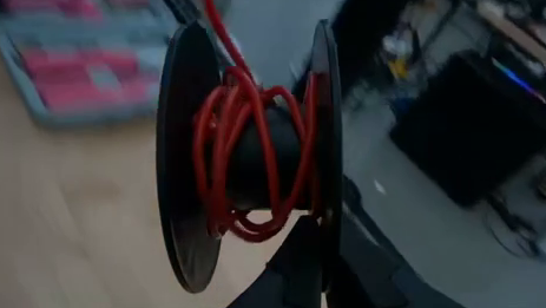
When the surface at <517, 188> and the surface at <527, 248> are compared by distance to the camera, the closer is the surface at <527, 248>.
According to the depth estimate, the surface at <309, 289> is 6cm from the camera.
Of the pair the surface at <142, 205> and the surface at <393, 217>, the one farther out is the surface at <393, 217>.
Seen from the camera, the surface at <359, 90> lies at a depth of 228cm.
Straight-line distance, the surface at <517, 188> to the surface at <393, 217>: 120cm.
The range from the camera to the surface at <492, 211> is 205cm.
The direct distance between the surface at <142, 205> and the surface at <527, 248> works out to 223cm.
